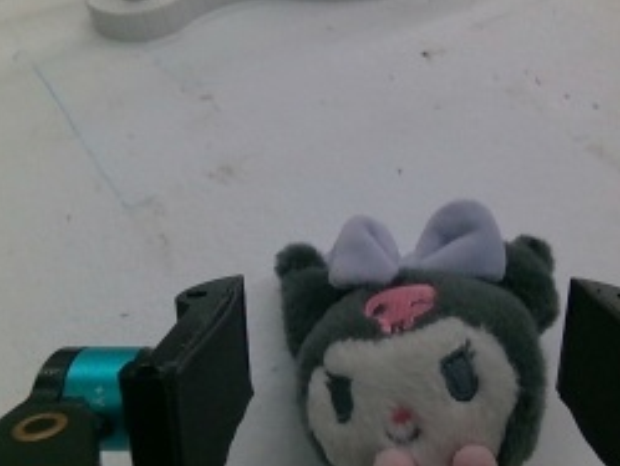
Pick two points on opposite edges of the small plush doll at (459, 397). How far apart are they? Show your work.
True span ≈ 4.6 cm
Edges: (308, 419), (542, 385)
Apparent span = √((542 - 308)² + (419 - 385)²) = 236 px
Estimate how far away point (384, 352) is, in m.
0.117
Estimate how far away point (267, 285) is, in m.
0.197
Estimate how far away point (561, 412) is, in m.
0.168
